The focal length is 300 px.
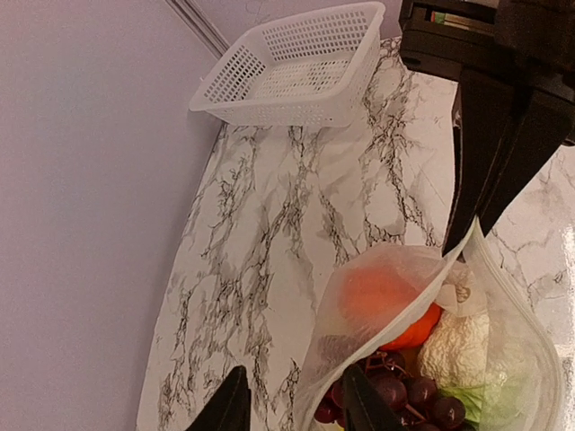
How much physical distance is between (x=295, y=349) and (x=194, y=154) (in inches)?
17.30

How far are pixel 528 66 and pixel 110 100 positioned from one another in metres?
0.558

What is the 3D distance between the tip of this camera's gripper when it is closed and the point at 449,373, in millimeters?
127

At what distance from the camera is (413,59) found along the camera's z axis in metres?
0.099

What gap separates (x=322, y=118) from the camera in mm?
443

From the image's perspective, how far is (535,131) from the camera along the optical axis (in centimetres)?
7.9

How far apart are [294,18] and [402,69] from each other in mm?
247

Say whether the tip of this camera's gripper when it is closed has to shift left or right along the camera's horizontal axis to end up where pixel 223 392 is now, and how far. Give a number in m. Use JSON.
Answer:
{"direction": "left", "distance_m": 0.020}

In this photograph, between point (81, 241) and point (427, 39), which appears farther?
point (81, 241)

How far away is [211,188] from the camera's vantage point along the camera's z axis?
0.556 metres

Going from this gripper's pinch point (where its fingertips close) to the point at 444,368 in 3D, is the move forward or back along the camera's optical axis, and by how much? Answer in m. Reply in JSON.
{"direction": "forward", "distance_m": 0.072}

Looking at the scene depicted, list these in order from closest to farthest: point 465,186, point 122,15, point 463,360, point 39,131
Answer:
1. point 465,186
2. point 463,360
3. point 39,131
4. point 122,15

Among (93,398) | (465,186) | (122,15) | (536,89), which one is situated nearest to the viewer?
(536,89)

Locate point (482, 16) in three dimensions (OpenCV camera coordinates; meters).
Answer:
(0.068, -0.074, 0.077)

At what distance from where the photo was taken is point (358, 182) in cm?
40.3

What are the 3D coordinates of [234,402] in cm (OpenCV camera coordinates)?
(-1.6, 4.8, 6.9)

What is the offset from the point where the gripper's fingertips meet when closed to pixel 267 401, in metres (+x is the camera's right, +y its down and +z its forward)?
(-0.032, 0.167, 0.233)

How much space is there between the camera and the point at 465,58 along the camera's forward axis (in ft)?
0.273

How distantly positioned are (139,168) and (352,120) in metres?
0.373

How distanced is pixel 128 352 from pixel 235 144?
0.441 meters

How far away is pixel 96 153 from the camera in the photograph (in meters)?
0.417

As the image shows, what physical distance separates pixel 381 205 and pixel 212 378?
329mm

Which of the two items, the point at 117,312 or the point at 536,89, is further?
the point at 117,312

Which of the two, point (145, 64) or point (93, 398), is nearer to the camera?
point (93, 398)

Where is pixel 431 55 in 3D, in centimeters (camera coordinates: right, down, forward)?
(4.9, -5.9, 8.9)

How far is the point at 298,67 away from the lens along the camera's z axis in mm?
600

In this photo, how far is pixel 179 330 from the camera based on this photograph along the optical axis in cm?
44.3
